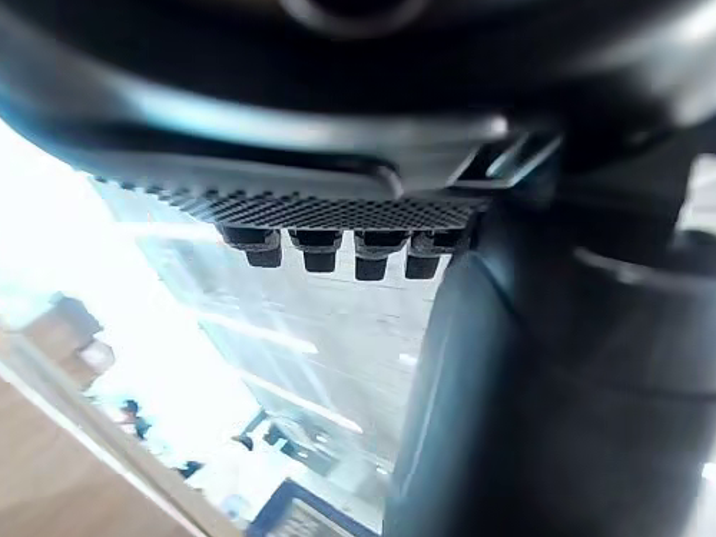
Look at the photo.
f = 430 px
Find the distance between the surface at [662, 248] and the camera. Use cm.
Depth: 4.3 centimetres.
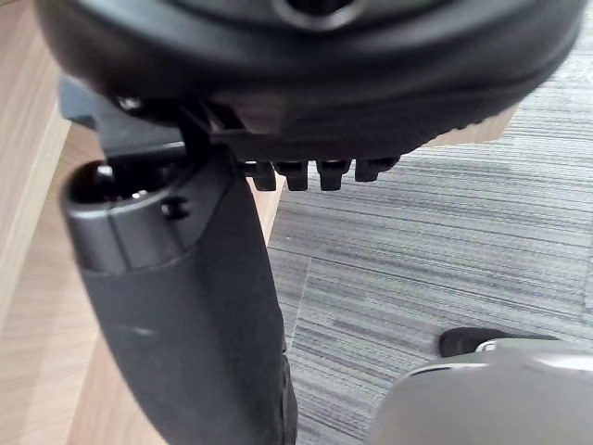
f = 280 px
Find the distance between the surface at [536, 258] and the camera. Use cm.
Depth: 48.7 centimetres.
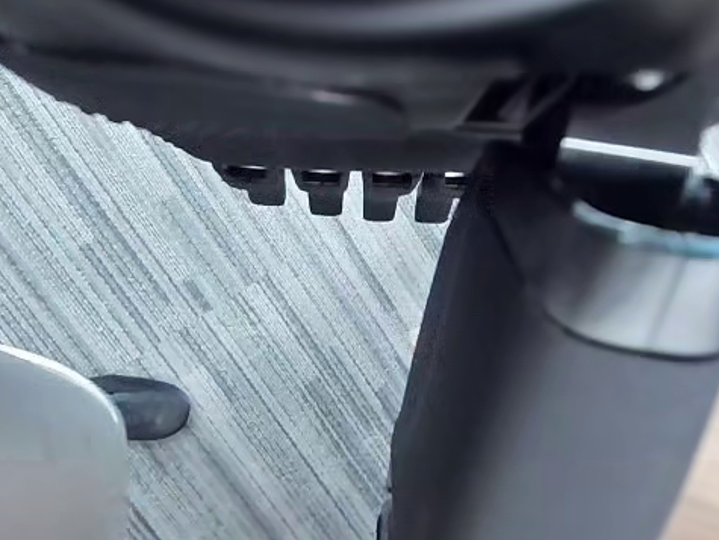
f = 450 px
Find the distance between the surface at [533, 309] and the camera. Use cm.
Depth: 4.5 centimetres.
